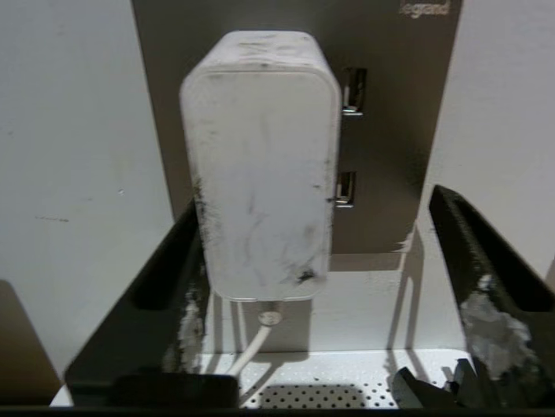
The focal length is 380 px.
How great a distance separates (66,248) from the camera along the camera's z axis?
0.491 ft

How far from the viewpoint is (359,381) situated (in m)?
0.182

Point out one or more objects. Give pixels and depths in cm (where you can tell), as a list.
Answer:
- wall socket [388,144]: 11.5 cm
- adapter [262,168]

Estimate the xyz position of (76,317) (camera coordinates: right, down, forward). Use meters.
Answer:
(-0.088, 0.048, 0.167)

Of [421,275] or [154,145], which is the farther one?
[421,275]

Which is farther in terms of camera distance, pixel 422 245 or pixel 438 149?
pixel 422 245

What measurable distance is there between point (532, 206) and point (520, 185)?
0.036 feet

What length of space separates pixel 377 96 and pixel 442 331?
0.422 feet

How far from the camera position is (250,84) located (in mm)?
72

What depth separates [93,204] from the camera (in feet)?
0.457

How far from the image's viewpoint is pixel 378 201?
0.125m

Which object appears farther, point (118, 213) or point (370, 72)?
point (118, 213)

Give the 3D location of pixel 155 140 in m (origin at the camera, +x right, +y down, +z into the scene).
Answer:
(-0.040, -0.022, 0.126)

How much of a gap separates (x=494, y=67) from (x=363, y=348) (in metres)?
0.142

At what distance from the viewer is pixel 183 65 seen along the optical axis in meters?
0.106

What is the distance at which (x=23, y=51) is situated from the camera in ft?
0.379

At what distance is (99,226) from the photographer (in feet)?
0.471

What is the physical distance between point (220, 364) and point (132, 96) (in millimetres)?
140
